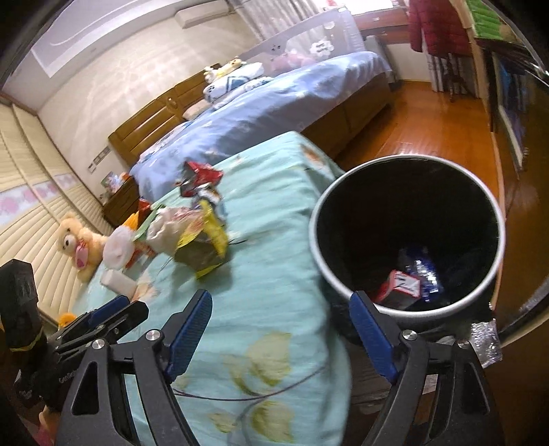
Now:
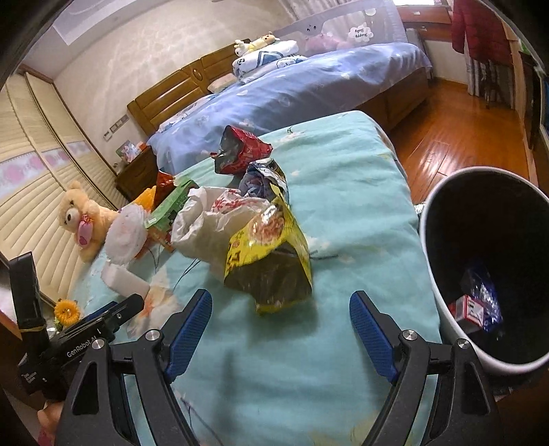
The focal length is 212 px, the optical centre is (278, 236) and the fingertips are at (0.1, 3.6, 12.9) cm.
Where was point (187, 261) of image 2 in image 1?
[163, 261]
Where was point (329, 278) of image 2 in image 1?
[241, 255]
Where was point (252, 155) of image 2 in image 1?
[205, 181]
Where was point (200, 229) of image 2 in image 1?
[163, 232]
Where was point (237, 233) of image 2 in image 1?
[183, 232]
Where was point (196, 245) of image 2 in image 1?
[162, 242]
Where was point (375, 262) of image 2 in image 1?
[269, 241]
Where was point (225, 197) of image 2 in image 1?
[179, 212]
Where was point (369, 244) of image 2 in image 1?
[265, 230]
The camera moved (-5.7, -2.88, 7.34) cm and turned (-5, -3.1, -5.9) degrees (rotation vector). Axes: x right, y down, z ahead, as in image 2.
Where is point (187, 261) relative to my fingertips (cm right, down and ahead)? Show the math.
Same point in image 1: (163, 261)
Lens distortion: noticeable, but triangulation still works here
With the camera's turn undone = (163, 261) rotated by (5, 3.1, 5.9) degrees = (177, 231)
Shift in y = 231 - 261 = -30 px
Pixels from centre = 231 - 236 = -5 px
Depth = (focal length × move down - pixels from centre × move ahead) / shift = (212 × (-2.88) - (-5) × 7.34) / (-30) = (-610.56 - (-36.7)) / (-30) = -573.86 / (-30) = 19.1 cm
Right of the camera ≈ -8.8 cm
Down from the camera ≈ 2.5 cm
From the fingertips = (right, down, depth) - fingertips = (-8.8, 2.5, 19.1) - (0.1, 3.6, 12.9) = (-8.9, -1.1, 6.2) cm
Between the fingers? no
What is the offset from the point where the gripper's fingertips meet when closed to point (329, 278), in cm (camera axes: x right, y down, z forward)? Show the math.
Same point in image 1: (241, 255)
Lens distortion: small
With the camera's turn undone = (241, 255) rotated by (5, 3.1, 5.9) degrees = (252, 233)
Shift in x = 252 - 329 = -77 px
Pixels from centre = 252 - 278 = -26 px
Depth = (focal length × move right - pixels from centre × move ahead) / shift = (212 × (-5.7) - (-26) × 7.34) / (-77) = (-1208.4 - (-190.84)) / (-77) = -1017.56 / (-77) = 13.2 cm
Right of the camera ≈ 3.3 cm
Down from the camera ≈ 2.7 cm
From the fingertips = (right, down, depth) - fingertips = (3.3, 2.7, 13.2) - (0.1, 3.6, 12.9) = (3.2, -0.9, 0.3) cm
Between the fingers? maybe
